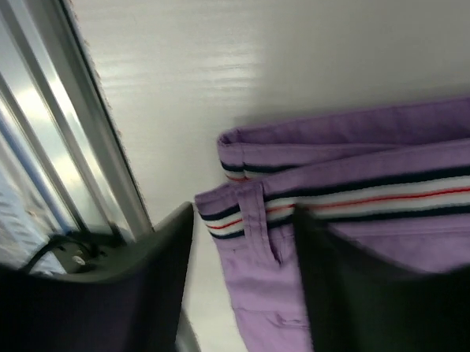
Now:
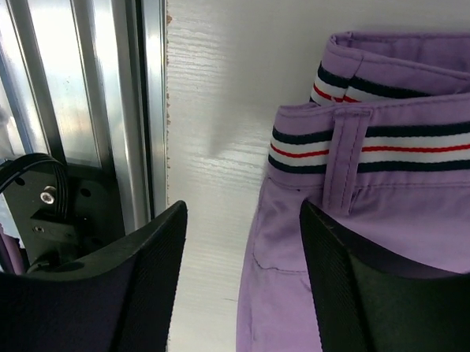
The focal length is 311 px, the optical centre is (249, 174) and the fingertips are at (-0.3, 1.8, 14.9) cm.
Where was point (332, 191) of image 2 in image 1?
[255, 247]
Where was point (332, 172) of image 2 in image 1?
[249, 233]
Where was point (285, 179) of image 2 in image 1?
[222, 244]
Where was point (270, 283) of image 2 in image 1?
[245, 320]
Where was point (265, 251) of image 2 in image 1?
[231, 297]
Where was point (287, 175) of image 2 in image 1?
[223, 241]
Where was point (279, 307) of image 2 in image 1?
[260, 340]
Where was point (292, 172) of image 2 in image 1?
[224, 238]
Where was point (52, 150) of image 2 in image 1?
[79, 224]
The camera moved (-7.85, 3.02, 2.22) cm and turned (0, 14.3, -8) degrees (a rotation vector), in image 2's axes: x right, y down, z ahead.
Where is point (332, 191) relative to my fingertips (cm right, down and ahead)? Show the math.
Match in image 1: (255, 247)
Lens distortion: small
Corrected for the turn = (255, 247) rotated by (0, -14.3, 8) degrees = (166, 244)
Shift in x = 166 - 332 = -166 px
Pixels from centre = 166 - 249 = -83 px
Depth = (focal length * move right - pixels from centre * move ahead) / shift = (311 * (-7.85) - (-83) * 2.22) / (-166) = (-2441.35 - (-184.26)) / (-166) = -2257.09 / (-166) = 13.6 cm
Right of the camera = (x - centre x) * depth / focal length = (332 - 249) * 13.6 / 311 = 3.6 cm
Down from the camera = (y - centre y) * depth / focal length = (191 - 174) * 13.6 / 311 = 0.7 cm
Offset = (right, down, depth) - fingertips = (3.6, 0.7, 13.6) - (-0.3, 1.8, 14.9) = (3.9, -1.1, -1.3) cm
Between the fingers? maybe
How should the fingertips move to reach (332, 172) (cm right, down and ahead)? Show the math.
Match in image 1: (249, 233)
Lens distortion: small
Corrected for the turn = (249, 233) rotated by (0, -14.3, 8) degrees = (161, 229)
Shift in x = 161 - 332 = -171 px
Pixels from centre = 161 - 249 = -88 px
Depth = (focal length * move right - pixels from centre * move ahead) / shift = (311 * (-7.85) - (-88) * 2.22) / (-171) = (-2441.35 - (-195.36)) / (-171) = -2245.99 / (-171) = 13.1 cm
Right of the camera = (x - centre x) * depth / focal length = (332 - 249) * 13.1 / 311 = 3.5 cm
Down from the camera = (y - centre y) * depth / focal length = (172 - 174) * 13.1 / 311 = -0.1 cm
Offset = (right, down, depth) - fingertips = (3.5, -0.1, 13.1) - (-0.3, 1.8, 14.9) = (3.8, -1.9, -1.8) cm
Between the fingers? no
